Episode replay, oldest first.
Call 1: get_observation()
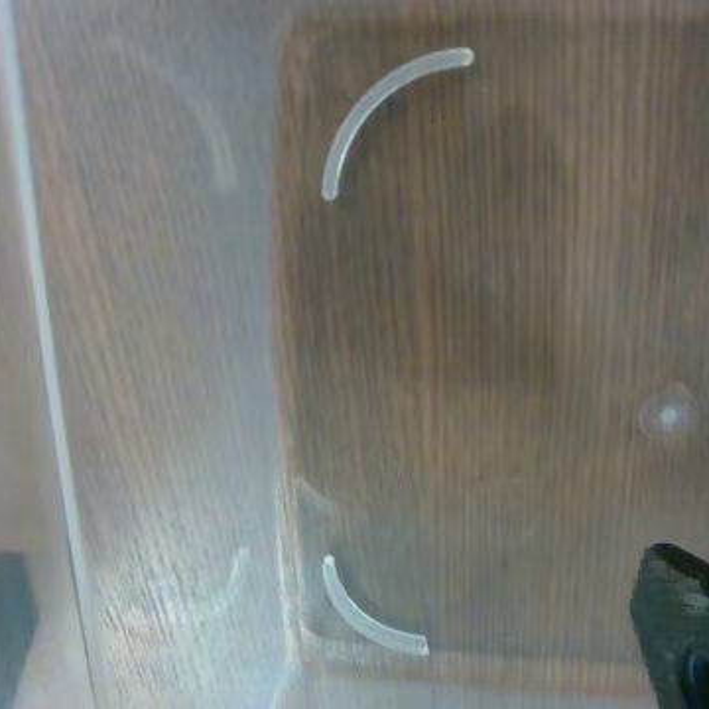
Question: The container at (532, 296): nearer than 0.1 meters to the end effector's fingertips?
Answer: Yes

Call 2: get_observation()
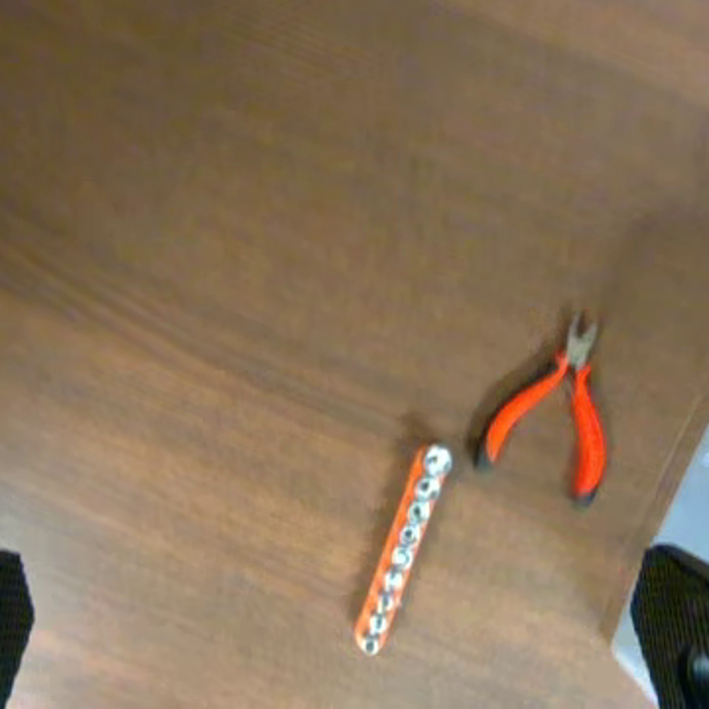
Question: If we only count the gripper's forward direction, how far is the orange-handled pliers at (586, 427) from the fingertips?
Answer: 0.244 meters

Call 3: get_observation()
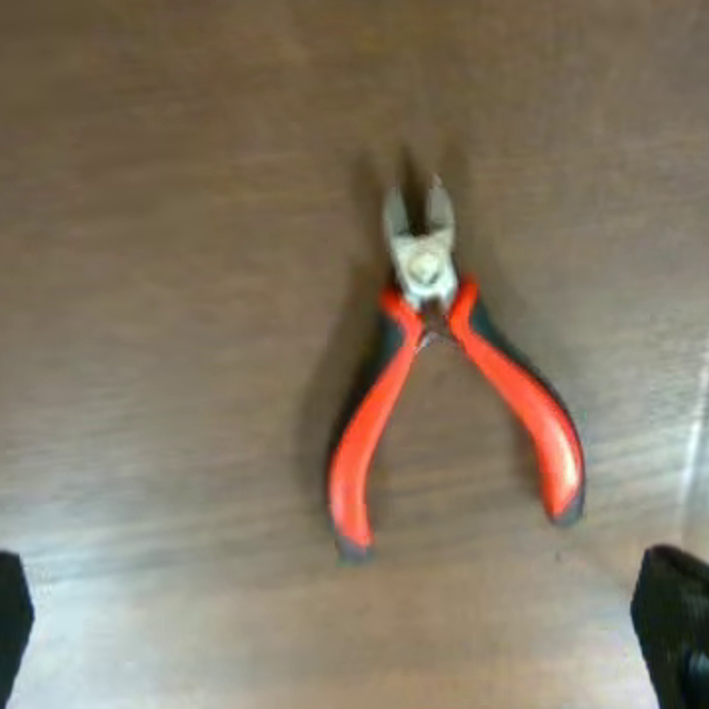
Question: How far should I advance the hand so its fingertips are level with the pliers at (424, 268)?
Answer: 0.082 meters

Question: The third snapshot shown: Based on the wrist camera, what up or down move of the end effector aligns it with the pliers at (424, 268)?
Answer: 0.022 meters up

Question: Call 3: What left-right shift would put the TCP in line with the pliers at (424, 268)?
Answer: 0.022 meters to the right

